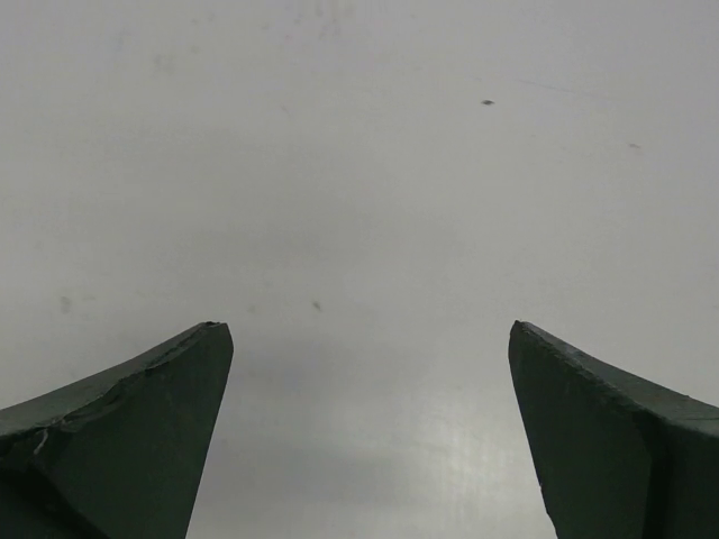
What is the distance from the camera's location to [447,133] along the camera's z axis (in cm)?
28.2

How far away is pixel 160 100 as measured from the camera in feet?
0.931

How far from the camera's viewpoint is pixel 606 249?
26.4 cm

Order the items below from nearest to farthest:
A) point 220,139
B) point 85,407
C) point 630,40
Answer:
point 85,407
point 220,139
point 630,40

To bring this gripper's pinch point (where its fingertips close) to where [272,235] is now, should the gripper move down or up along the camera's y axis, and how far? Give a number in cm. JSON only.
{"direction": "up", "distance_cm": 3.8}

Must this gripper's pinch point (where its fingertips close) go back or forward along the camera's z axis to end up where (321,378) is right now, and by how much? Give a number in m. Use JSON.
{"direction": "forward", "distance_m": 0.093}

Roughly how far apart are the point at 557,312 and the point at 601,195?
0.247ft

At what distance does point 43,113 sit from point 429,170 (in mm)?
222

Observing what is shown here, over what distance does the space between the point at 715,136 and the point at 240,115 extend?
0.284m

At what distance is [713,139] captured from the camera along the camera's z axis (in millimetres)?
287

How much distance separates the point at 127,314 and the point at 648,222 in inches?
11.27

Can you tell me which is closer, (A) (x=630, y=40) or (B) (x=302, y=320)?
(B) (x=302, y=320)

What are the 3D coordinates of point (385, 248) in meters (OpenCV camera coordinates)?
(0.014, -0.011, 0.262)

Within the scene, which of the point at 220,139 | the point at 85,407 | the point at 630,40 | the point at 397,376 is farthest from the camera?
the point at 630,40

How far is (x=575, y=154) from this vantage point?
11.04 inches

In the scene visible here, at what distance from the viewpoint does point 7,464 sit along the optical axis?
0.062 meters

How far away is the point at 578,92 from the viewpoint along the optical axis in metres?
0.292

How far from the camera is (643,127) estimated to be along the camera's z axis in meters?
0.287

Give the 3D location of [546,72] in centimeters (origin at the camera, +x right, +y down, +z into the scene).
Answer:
(11.5, -12.1, 29.5)

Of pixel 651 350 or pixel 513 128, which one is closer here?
pixel 651 350

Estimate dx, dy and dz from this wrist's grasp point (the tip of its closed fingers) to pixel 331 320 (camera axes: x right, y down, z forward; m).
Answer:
(-0.016, 0.006, 0.101)

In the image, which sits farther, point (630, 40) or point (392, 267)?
point (630, 40)

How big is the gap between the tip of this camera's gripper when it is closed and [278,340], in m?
0.109

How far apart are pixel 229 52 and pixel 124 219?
0.118 meters

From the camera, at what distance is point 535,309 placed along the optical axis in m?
0.254

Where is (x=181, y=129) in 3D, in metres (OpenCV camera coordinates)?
(-0.101, -0.079, 0.279)
